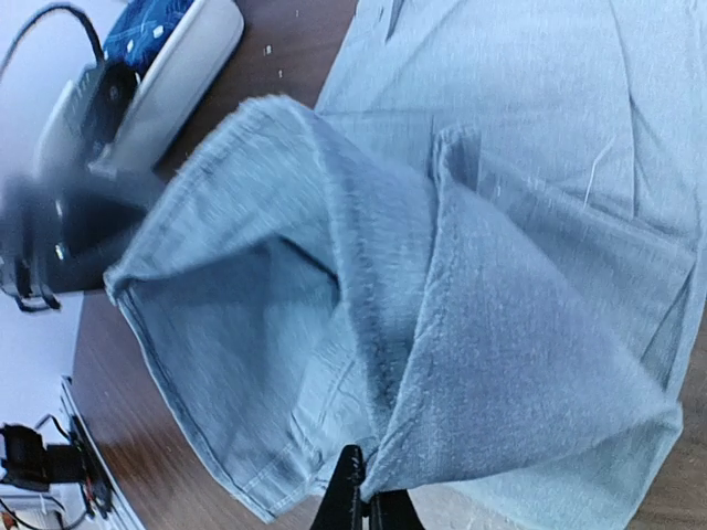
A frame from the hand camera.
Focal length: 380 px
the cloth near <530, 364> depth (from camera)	0.094 m
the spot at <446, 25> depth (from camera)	0.189 m
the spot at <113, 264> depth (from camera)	0.148 m
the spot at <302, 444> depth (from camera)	0.168 m
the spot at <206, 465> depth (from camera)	0.154 m
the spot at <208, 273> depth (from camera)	0.162 m
